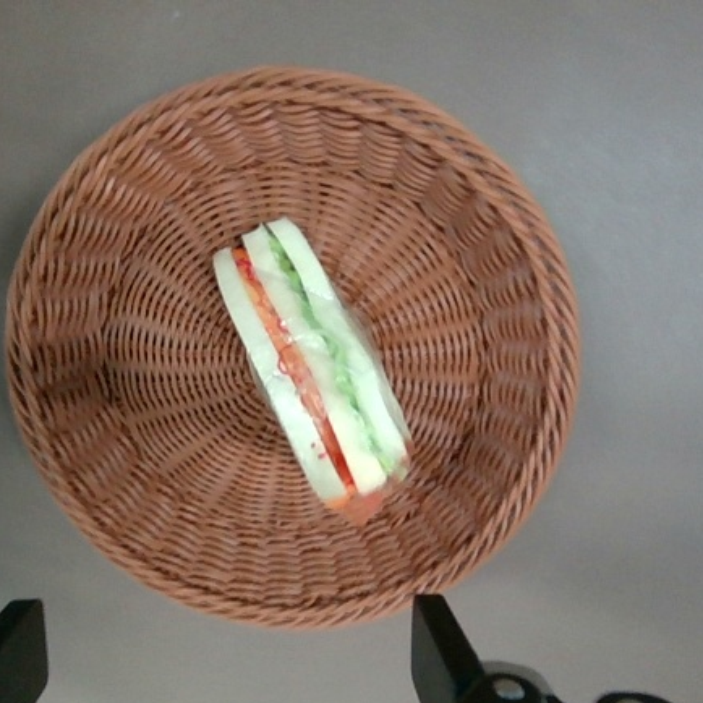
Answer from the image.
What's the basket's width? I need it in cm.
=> The basket has a width of 28.8 cm.
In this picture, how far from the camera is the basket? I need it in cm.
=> In this image, the depth of the basket is roughly 36.7 cm.
